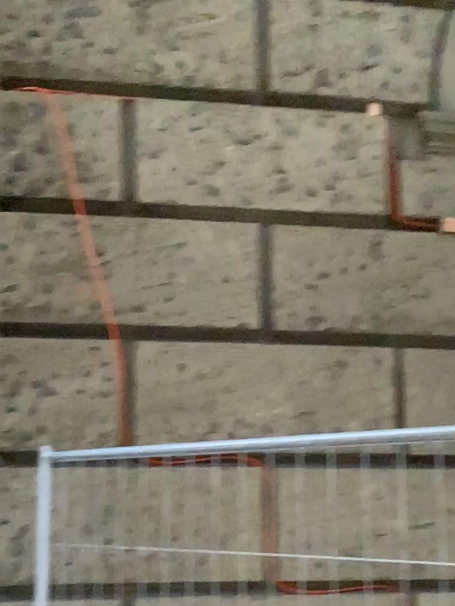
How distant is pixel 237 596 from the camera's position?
353 centimetres

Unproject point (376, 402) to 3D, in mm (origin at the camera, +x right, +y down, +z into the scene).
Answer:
(617, 408, 3965)

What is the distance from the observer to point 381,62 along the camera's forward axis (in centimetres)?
435

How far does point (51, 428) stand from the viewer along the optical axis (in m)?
3.72

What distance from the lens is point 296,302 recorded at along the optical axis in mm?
4000

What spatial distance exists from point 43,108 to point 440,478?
7.25 ft

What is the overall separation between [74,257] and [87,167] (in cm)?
38

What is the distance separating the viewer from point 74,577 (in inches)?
141

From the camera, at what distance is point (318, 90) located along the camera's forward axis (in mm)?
4219

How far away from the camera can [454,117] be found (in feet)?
14.1

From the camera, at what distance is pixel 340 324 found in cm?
401

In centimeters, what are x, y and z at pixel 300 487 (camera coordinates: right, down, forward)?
(29, 72, 372)

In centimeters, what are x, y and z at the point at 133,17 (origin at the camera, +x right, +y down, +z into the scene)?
(-40, -119, 412)

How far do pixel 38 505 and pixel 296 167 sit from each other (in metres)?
1.81

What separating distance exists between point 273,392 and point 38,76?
1.60 metres

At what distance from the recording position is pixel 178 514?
3.67 m
